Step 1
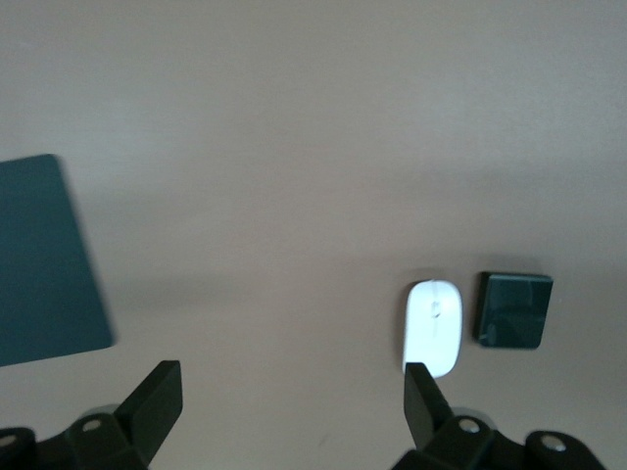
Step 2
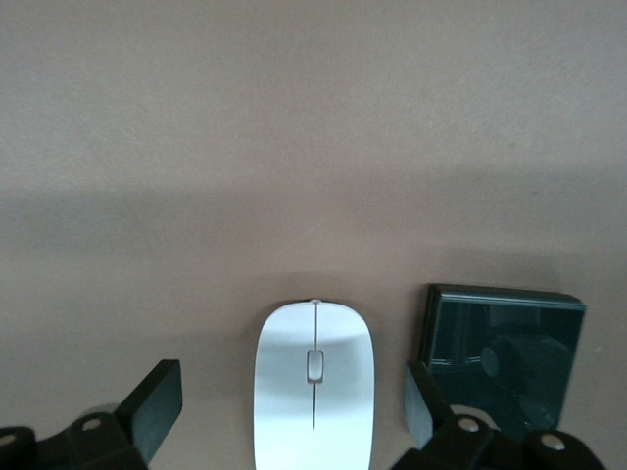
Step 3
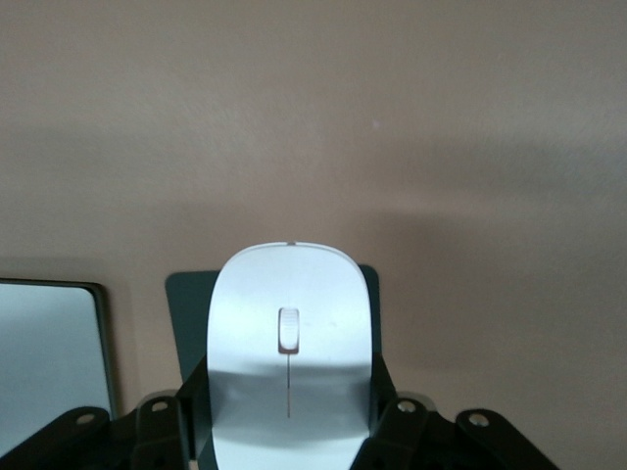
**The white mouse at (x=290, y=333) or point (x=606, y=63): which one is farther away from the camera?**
Point (x=606, y=63)

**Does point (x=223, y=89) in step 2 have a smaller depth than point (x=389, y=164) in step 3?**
Yep

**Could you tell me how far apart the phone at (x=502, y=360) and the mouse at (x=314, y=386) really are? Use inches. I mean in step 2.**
3.6 inches

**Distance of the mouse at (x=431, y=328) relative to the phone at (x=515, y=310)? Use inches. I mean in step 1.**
3.8 inches

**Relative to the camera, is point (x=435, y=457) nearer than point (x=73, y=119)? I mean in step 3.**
Yep

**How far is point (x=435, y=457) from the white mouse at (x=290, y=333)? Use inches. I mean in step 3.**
2.2 inches

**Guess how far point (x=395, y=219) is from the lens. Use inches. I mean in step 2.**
7.1 inches

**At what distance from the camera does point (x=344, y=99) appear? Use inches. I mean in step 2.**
6.7 inches

